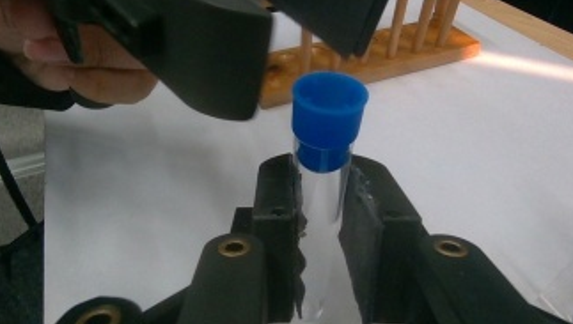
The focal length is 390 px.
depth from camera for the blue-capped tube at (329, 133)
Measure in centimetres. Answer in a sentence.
The depth of the blue-capped tube at (329, 133) is 6.8cm.
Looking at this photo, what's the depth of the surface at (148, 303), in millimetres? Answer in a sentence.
The surface at (148, 303) lies at roughly 212mm from the camera.
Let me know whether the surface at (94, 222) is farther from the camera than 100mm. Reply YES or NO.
YES
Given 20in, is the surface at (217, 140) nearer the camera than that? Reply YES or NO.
YES
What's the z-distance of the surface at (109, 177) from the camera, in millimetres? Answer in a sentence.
The estimated depth of the surface at (109, 177) from the camera is 283mm.
